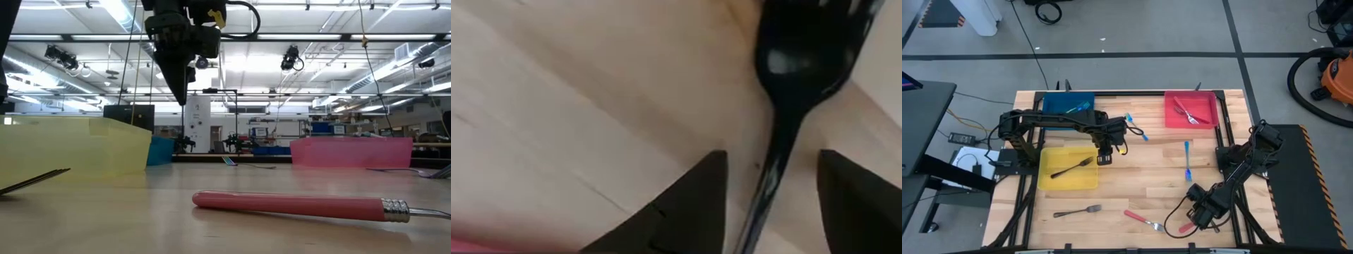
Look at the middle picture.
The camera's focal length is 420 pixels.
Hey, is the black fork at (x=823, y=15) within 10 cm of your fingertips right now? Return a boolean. true
